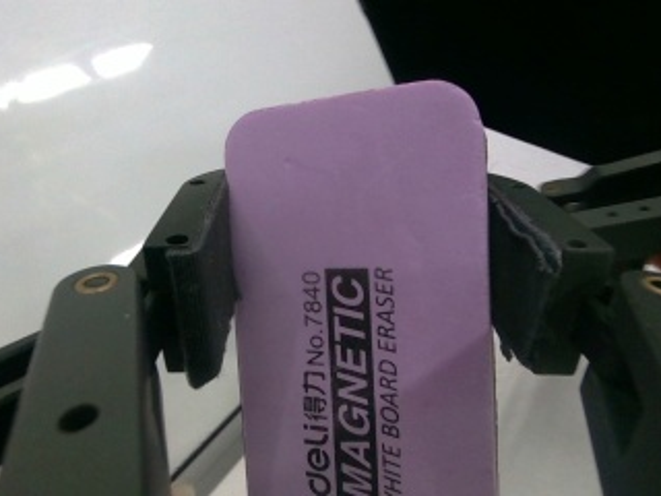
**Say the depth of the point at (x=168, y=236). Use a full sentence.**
The photo places the point at (x=168, y=236) at a depth of 8 cm.

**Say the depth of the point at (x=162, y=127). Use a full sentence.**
The photo places the point at (x=162, y=127) at a depth of 19 cm.

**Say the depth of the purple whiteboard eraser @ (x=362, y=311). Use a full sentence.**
The photo places the purple whiteboard eraser @ (x=362, y=311) at a depth of 10 cm.

